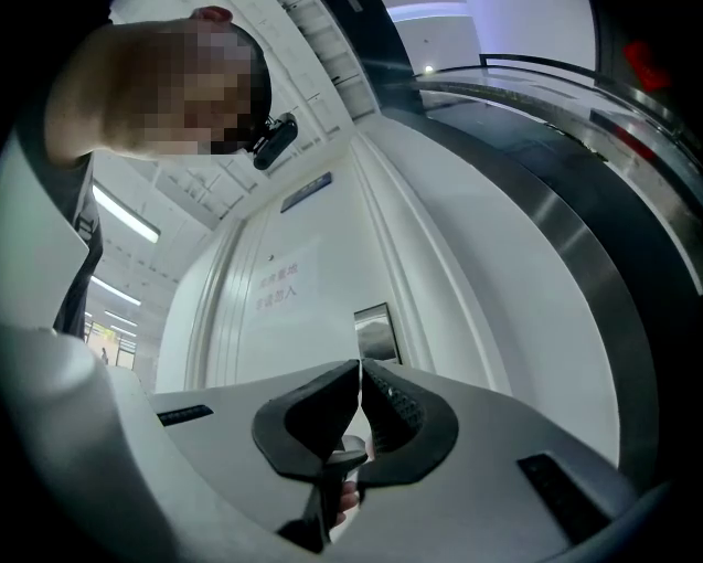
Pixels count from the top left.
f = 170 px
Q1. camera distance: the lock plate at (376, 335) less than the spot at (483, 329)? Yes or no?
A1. no

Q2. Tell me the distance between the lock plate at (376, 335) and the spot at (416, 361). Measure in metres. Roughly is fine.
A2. Somewhere around 0.09m.

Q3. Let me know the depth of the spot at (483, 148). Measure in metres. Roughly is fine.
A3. I'd say 0.23m.

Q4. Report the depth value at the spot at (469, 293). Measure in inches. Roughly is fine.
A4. That's 8in.

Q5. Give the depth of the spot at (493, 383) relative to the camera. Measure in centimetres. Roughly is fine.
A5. Approximately 13cm.

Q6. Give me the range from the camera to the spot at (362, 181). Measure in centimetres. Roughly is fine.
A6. It's 48cm away.

